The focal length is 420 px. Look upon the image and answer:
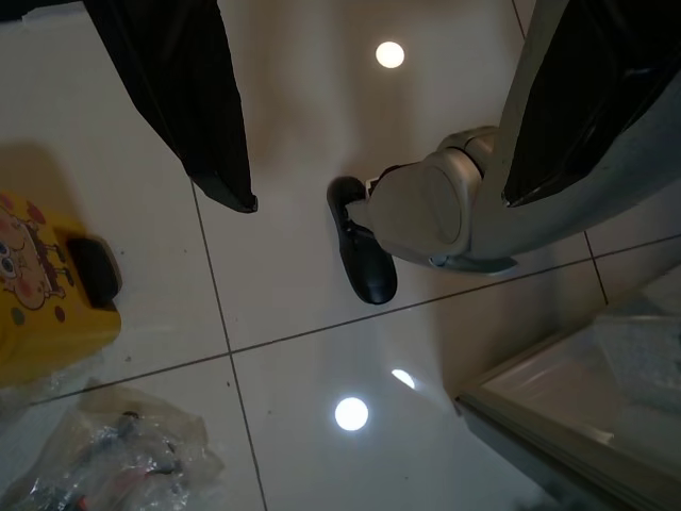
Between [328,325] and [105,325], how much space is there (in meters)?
0.281

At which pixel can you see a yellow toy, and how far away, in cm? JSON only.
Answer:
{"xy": [49, 287], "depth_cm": 40.7}

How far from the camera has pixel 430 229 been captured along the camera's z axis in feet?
0.957

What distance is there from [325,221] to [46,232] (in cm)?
33.7

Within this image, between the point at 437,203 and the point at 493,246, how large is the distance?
0.051 m

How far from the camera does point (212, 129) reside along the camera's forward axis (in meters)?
0.081

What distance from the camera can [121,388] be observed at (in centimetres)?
55.5

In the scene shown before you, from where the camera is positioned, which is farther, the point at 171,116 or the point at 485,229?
the point at 485,229

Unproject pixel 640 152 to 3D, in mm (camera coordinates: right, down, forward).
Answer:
(87, -32, 122)

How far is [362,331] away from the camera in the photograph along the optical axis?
1.973 ft

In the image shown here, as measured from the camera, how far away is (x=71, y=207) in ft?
1.884

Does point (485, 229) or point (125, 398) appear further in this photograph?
point (125, 398)

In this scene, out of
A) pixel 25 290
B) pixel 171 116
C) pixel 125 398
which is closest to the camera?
pixel 171 116

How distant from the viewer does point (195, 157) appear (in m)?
0.080

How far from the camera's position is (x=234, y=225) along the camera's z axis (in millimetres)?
599

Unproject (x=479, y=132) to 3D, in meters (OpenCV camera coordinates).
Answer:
(0.087, -0.082, 0.264)

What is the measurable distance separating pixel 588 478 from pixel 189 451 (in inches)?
17.89

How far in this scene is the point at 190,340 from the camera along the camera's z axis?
1.901 feet
